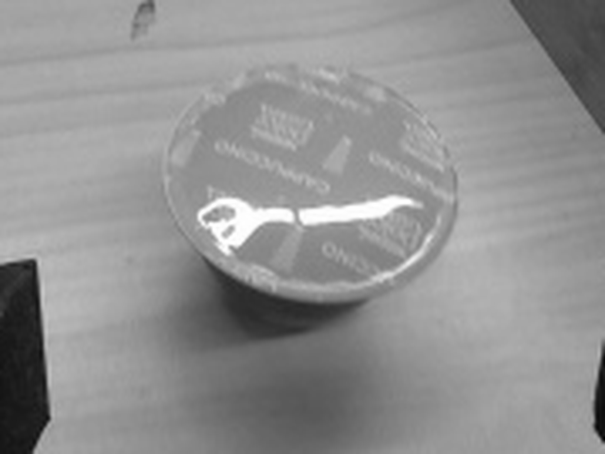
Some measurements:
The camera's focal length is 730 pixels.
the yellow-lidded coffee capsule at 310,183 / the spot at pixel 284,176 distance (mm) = 5
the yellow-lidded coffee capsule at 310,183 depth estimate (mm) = 122
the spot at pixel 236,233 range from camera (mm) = 117
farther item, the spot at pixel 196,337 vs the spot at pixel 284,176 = spot at pixel 196,337
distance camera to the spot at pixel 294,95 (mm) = 132
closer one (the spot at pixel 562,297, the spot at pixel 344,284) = spot at pixel 344,284
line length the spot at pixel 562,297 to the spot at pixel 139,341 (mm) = 95
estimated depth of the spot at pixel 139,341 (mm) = 148
